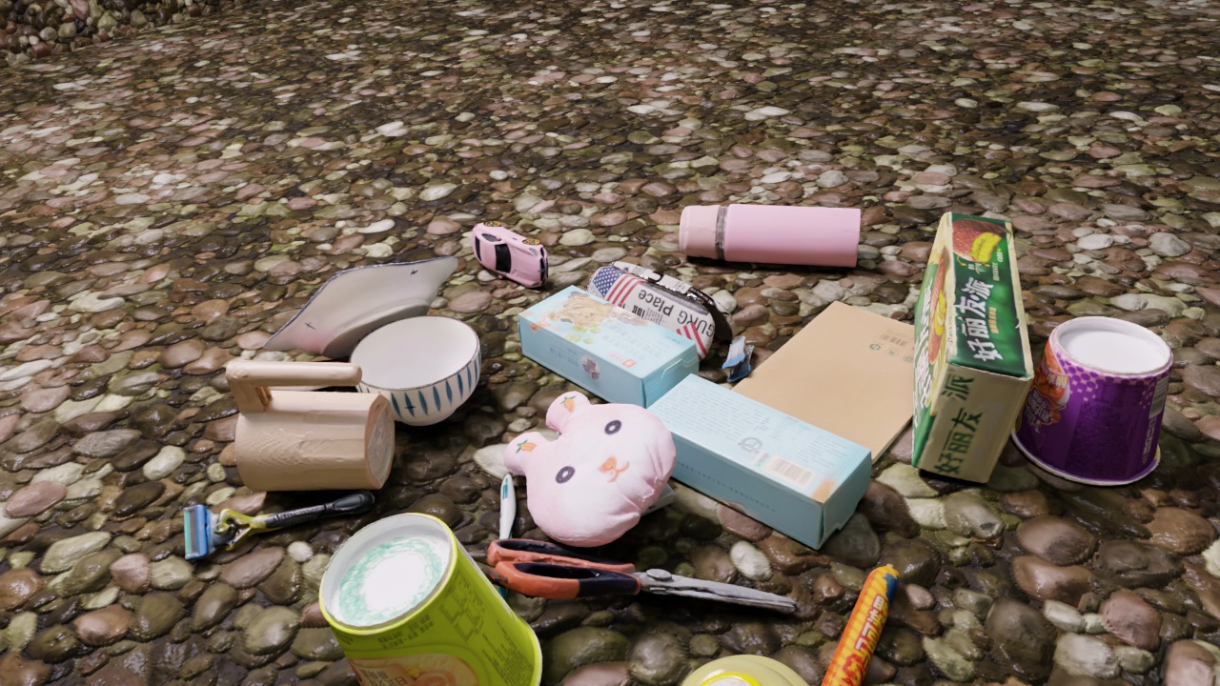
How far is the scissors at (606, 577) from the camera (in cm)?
58.7
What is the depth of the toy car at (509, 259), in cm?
100.3
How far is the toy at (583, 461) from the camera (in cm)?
67.5
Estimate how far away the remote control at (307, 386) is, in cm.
80.2
